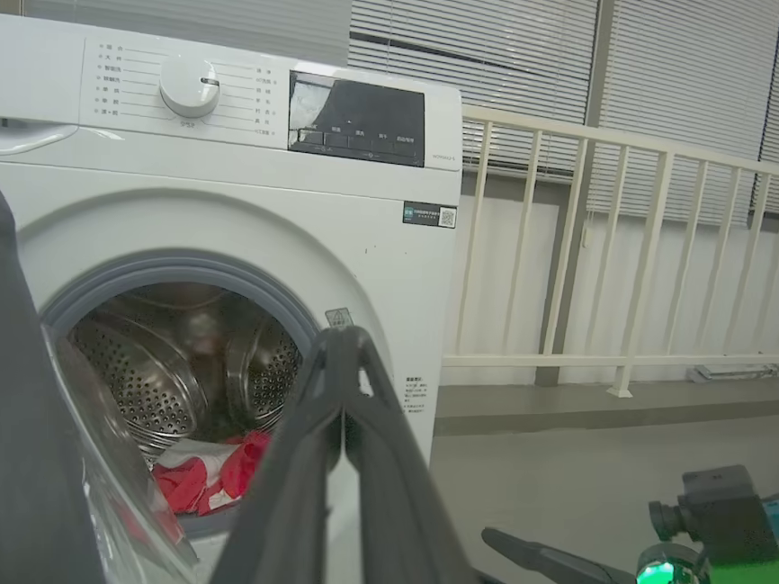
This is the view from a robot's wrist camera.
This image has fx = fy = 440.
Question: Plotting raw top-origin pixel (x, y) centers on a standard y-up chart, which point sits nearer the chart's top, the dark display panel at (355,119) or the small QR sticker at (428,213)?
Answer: the small QR sticker

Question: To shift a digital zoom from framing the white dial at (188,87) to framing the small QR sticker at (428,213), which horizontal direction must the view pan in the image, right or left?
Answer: right

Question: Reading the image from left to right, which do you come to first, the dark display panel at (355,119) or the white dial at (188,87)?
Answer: the white dial

